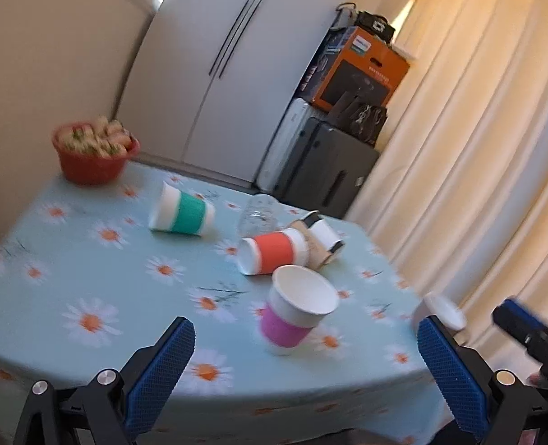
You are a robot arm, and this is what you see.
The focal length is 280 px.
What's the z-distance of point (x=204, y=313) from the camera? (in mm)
318
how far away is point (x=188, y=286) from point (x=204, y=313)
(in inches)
1.9
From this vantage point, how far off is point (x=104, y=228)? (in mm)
360
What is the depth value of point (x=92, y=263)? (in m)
0.297
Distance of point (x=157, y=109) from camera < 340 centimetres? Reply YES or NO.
YES.
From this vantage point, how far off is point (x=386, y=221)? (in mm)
1315
